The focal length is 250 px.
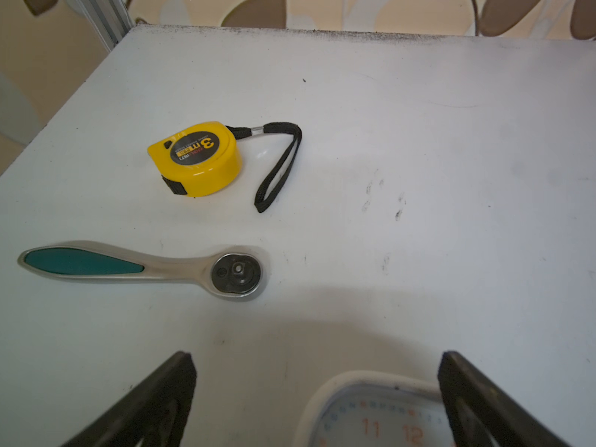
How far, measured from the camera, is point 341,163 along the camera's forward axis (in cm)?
20.8

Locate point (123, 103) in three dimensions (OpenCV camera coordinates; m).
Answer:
(-0.174, -0.113, 0.266)

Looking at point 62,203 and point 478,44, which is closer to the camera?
point 62,203

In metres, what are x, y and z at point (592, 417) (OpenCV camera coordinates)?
(0.147, 0.091, 0.113)

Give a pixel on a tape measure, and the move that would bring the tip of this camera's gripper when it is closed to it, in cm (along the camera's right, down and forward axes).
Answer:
(196, 159), offset (-7.8, -9.2, 8.5)

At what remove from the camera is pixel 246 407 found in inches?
4.99

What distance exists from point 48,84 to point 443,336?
0.436 meters

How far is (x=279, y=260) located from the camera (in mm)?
166

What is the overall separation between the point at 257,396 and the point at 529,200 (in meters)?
0.228

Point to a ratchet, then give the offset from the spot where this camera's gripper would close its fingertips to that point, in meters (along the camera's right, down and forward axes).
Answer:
[137,267], offset (-0.107, -0.025, 0.069)

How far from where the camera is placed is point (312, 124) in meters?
0.235

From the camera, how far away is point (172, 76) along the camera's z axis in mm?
288

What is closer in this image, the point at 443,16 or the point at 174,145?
the point at 174,145

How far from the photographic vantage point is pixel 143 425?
73 millimetres

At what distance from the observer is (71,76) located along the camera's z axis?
31.8cm

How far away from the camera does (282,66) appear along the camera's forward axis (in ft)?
0.958

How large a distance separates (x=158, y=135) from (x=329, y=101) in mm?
165

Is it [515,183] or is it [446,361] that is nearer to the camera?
[446,361]

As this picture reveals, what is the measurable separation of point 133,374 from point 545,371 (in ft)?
0.723

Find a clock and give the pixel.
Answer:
[378,406]
